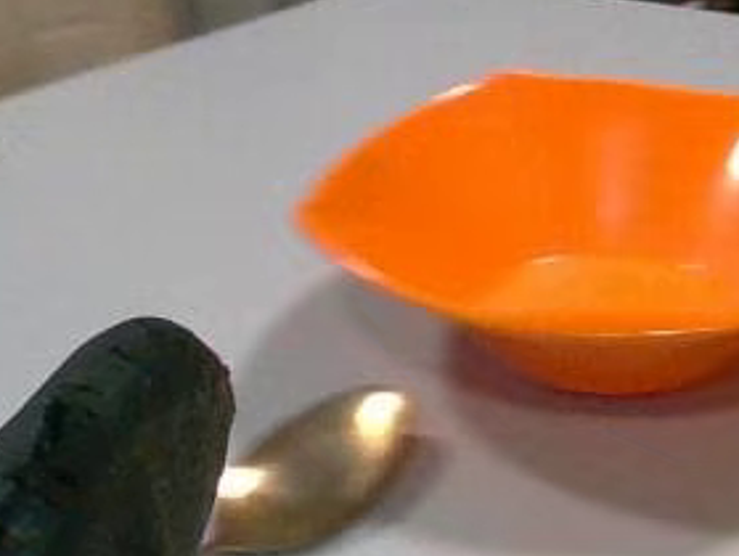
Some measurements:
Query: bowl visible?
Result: Yes
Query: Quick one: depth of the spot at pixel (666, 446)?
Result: Approx. 30 centimetres
